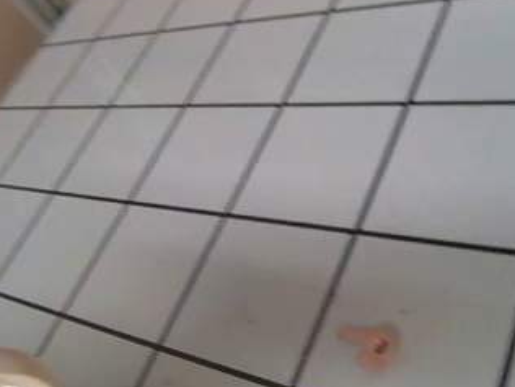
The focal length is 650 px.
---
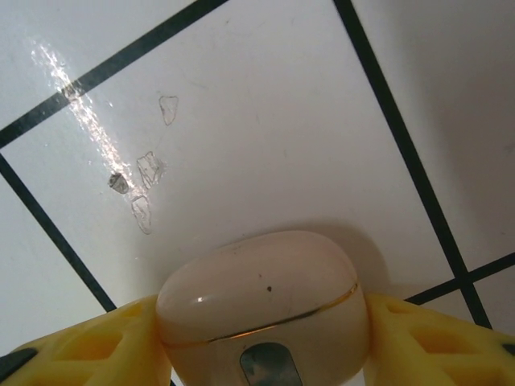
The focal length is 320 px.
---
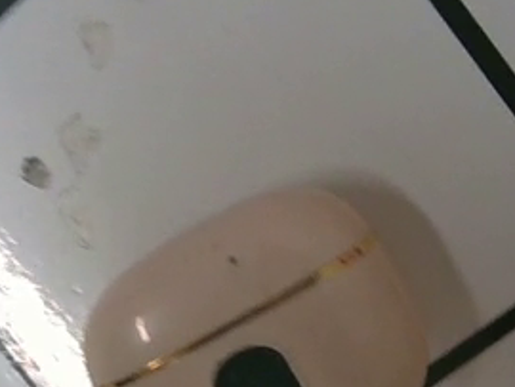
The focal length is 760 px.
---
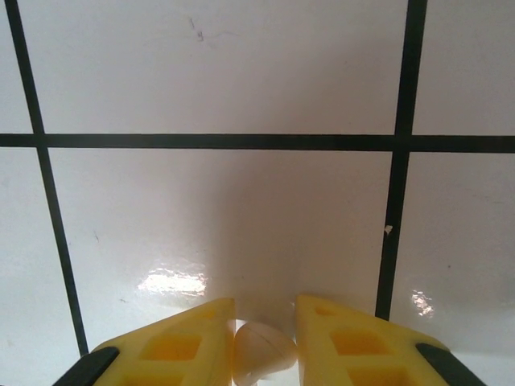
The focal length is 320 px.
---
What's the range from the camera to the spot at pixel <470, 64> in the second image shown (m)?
0.077 m.

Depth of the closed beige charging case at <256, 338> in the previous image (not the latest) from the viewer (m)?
0.116 m.

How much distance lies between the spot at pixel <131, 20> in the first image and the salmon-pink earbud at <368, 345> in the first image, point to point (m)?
0.494 m.

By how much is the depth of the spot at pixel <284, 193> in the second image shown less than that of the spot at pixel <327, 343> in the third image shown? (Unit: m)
0.027 m.

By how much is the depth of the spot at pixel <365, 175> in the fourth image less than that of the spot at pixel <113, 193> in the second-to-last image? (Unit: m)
0.058 m.

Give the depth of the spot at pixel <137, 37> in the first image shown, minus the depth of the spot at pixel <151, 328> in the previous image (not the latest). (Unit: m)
0.545 m.

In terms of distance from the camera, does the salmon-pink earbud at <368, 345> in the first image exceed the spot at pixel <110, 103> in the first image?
No.

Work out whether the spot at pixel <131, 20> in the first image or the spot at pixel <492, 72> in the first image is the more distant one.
The spot at pixel <131, 20> in the first image.

